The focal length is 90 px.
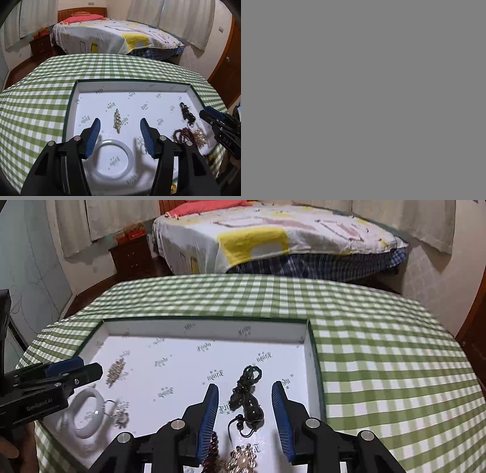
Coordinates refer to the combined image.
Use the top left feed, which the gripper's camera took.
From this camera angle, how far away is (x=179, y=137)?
6.14 inches

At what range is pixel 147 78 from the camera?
278 millimetres

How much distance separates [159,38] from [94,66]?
798 millimetres

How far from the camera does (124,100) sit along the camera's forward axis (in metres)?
0.204

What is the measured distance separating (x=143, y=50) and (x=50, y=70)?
522 mm

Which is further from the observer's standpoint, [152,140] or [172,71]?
[172,71]

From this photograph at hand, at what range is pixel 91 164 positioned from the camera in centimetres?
11.1

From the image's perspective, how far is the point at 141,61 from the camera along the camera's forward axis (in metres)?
0.380

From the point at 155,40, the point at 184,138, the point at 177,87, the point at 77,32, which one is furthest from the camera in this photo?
the point at 77,32

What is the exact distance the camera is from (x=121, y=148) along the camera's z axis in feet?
0.447

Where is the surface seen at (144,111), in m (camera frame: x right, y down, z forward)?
(0.050, 0.030, 0.192)

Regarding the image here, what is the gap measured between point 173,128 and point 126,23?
4.302 ft

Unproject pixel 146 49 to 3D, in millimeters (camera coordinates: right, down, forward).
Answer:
(167, -307, 528)

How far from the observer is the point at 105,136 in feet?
0.487

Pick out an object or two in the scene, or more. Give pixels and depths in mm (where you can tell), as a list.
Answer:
- green checked tablecloth (45, 90): 192 mm
- white bangle (103, 143)
- shallow white tray (188, 88): 247 mm

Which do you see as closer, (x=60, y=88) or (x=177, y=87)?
(x=60, y=88)

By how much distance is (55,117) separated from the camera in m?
0.153

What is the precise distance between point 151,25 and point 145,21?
14.7 cm
